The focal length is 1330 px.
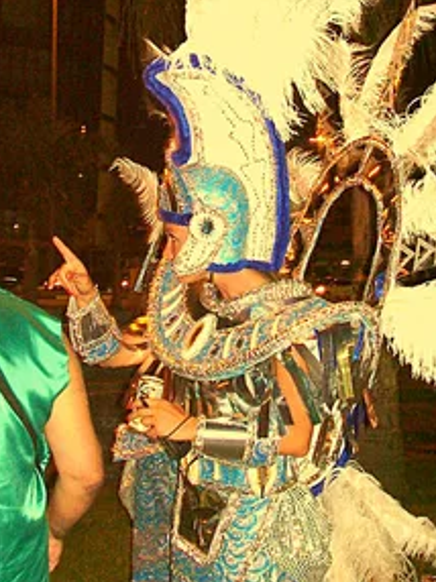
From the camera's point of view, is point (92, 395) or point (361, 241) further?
point (92, 395)

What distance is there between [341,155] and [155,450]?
3.79 ft

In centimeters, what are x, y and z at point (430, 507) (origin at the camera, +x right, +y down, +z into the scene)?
(135, 138, 844)

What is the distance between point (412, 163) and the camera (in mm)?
4621

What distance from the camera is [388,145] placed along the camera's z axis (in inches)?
175

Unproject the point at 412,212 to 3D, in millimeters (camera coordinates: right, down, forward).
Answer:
(682, -275, 4647)

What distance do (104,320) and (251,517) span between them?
0.93 meters

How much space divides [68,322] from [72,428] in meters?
1.43

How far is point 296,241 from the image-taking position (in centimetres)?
448

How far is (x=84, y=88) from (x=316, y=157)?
71769mm

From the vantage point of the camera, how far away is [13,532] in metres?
2.81

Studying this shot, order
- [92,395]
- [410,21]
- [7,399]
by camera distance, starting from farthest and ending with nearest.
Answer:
[92,395] → [410,21] → [7,399]

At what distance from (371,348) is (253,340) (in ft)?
1.63

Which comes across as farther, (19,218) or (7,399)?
(19,218)

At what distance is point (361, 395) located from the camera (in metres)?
3.95

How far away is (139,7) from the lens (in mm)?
8256

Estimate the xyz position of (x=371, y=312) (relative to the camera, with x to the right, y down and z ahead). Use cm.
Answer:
(43, 6, 375)

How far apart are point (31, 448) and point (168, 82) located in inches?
52.1

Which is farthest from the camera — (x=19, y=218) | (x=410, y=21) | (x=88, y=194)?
(x=19, y=218)

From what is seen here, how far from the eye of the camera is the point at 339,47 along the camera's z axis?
4.54 m

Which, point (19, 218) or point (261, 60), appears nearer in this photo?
point (261, 60)

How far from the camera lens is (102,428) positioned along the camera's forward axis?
28.7 feet

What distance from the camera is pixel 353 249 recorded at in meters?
7.28
